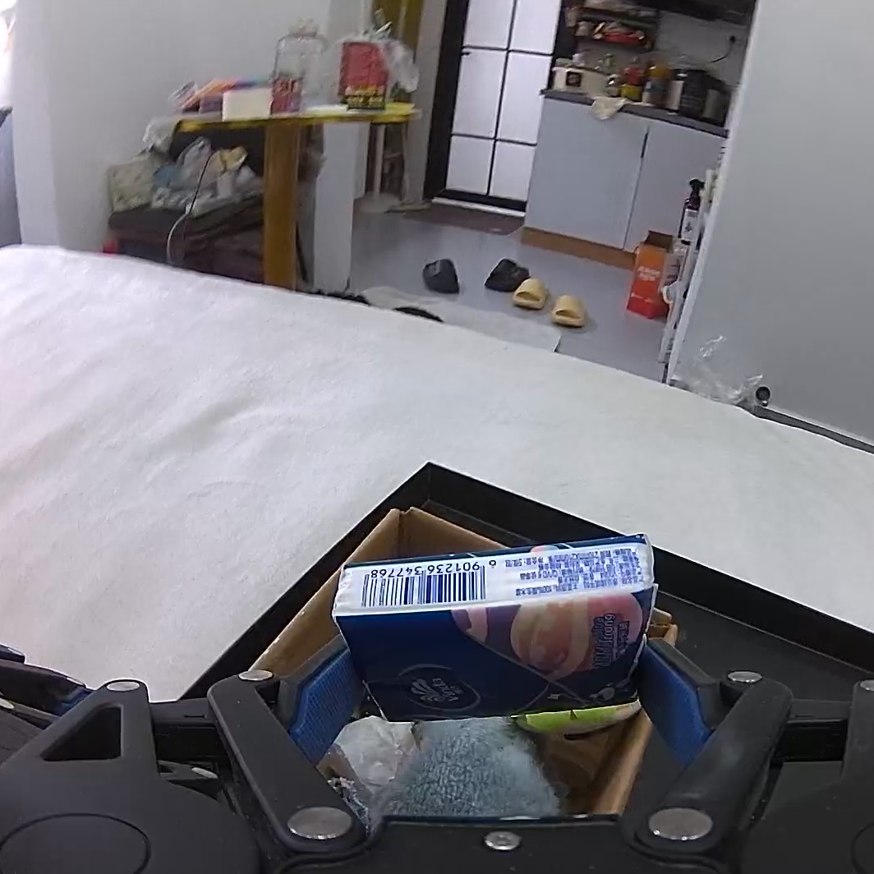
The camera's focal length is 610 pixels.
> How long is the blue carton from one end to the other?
~5.4 centimeters
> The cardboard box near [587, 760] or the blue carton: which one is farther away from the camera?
the cardboard box
